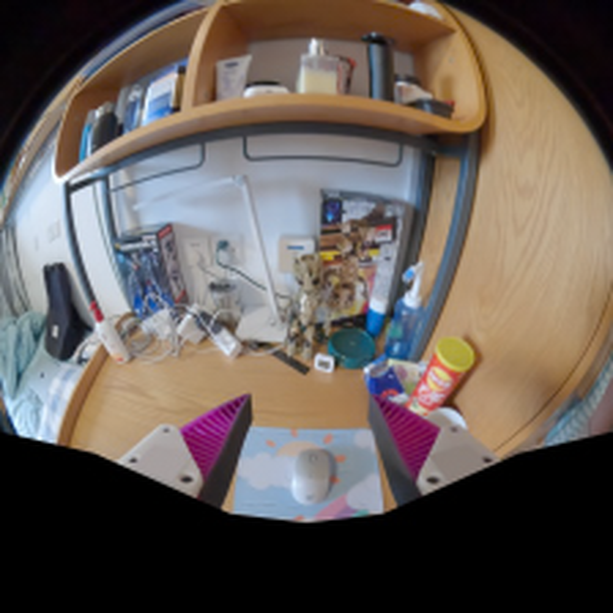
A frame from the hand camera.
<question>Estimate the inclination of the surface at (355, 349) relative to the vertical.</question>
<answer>85 degrees</answer>
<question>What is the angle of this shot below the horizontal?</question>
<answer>37 degrees</answer>
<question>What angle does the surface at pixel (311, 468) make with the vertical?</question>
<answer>74 degrees</answer>
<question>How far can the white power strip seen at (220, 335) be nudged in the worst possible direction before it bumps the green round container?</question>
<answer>0.210 metres</answer>
